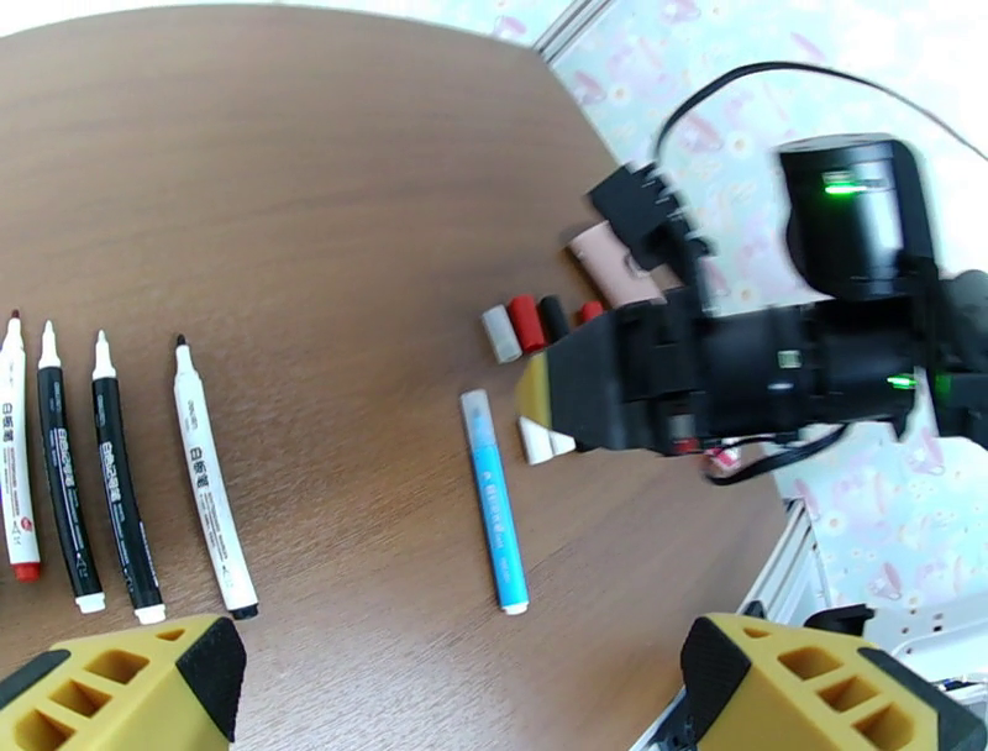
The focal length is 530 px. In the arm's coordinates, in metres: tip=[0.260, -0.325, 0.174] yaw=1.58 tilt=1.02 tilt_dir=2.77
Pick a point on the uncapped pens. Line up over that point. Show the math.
Uncapped pens: at (126, 495)
Going straight down, the gripper lands at: (288, 621)
Gap right in the image ≈ -0.084 m
Gap up in the image ≈ 0.044 m
Image right, in the arm's axes = (cos(yaw), sin(yaw)) = (cos(1.58), sin(1.58)) = (-0.009, 1.000)
Image up, in the arm's axes = (-sin(yaw), cos(yaw)) = (-1.000, -0.009)
Move = gap right × image right + gap up × image up = -0.084 × (-0.009, 1.000) + 0.044 × (-1.000, -0.009) = (-0.043, -0.084) m
Target = tip + move = (0.260, -0.325) + (-0.043, -0.084) = (0.217, -0.409) m
Distance to move = √((-0.043)² + (-0.084)²) = 0.094 m
Lined up already (within 0.02 m)? 0.094 ≥ 0.02, so no
